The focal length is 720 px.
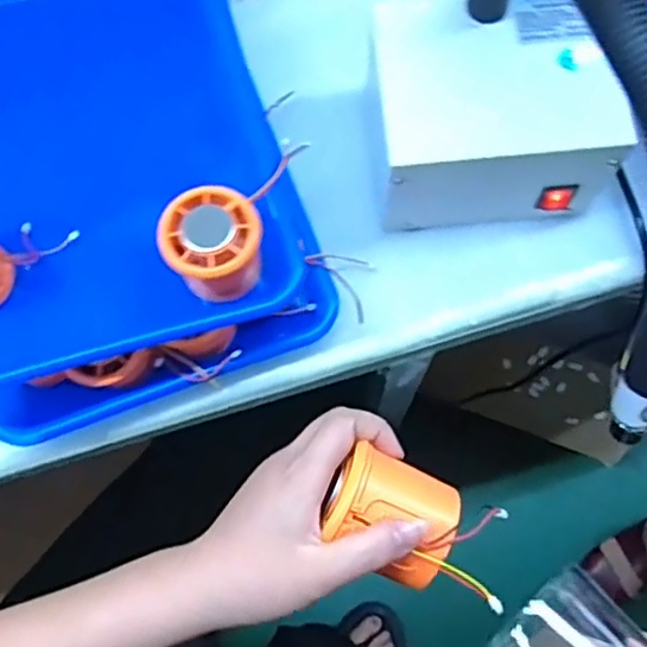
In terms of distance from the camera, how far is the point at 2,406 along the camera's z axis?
0.488 meters

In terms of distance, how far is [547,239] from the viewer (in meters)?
0.552

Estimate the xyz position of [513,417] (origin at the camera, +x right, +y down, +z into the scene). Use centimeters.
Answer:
(26.4, 13.0, 99.8)

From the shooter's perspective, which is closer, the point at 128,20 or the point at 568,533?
the point at 128,20

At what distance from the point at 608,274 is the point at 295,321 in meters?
0.240

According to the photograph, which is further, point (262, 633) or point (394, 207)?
point (262, 633)

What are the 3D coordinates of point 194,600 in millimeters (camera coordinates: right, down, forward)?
(-56, 120, 319)

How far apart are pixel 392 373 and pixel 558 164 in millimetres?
256

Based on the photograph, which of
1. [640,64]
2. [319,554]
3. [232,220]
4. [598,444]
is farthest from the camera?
[598,444]

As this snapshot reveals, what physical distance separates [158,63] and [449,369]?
605mm

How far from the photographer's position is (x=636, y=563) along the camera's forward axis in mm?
1107

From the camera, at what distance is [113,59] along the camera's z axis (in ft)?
1.656

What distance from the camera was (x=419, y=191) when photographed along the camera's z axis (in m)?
0.487

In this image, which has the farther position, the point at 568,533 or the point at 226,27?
the point at 568,533

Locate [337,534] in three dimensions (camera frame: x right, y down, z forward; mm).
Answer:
(6, 94, 322)

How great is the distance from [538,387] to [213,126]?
63.3cm

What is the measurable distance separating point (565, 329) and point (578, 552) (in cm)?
45.7

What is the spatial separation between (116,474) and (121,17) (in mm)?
613

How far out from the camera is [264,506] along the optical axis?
12.94 inches

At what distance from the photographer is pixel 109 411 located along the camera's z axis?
487 mm

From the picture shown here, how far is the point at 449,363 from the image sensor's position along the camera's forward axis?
3.202 ft

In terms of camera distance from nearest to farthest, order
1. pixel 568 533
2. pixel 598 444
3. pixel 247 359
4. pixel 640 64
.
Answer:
pixel 640 64 → pixel 247 359 → pixel 598 444 → pixel 568 533

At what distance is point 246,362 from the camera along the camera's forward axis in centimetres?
48.8
